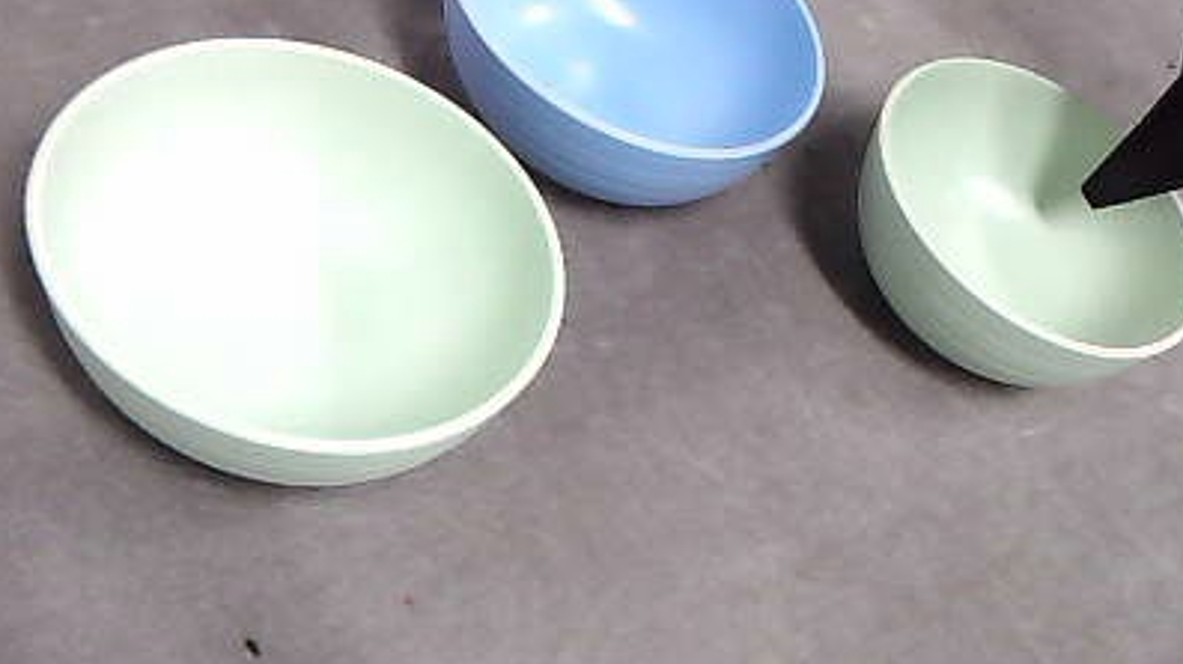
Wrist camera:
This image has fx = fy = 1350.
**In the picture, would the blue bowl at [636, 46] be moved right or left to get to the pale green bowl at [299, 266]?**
left

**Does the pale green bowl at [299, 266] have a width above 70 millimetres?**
yes

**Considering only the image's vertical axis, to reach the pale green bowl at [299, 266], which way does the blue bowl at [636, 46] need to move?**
down

